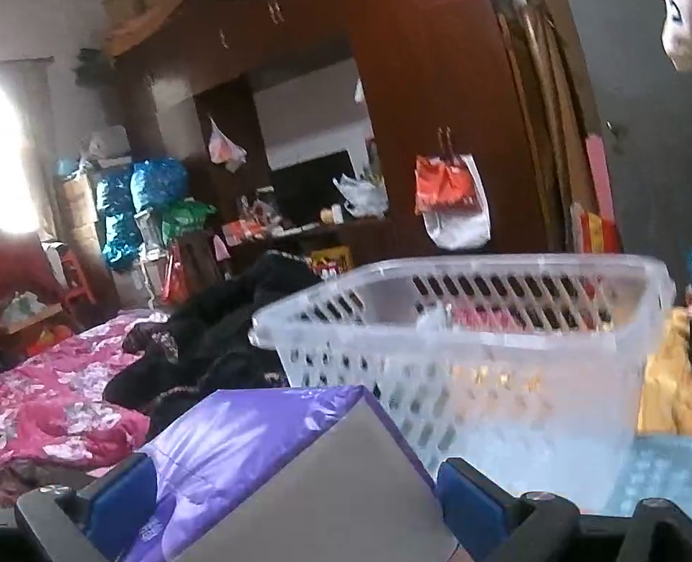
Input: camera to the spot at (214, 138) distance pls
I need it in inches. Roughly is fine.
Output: Somewhere near 127 inches.
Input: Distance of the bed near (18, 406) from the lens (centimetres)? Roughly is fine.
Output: Roughly 128 centimetres from the viewpoint.
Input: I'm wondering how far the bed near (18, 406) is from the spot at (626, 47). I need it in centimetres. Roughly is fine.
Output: ~281 centimetres
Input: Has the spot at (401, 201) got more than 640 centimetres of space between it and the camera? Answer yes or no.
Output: no
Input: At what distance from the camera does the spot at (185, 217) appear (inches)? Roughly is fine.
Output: Somewhere near 122 inches.
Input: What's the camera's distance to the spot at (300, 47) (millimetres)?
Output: It's about 2687 millimetres away.
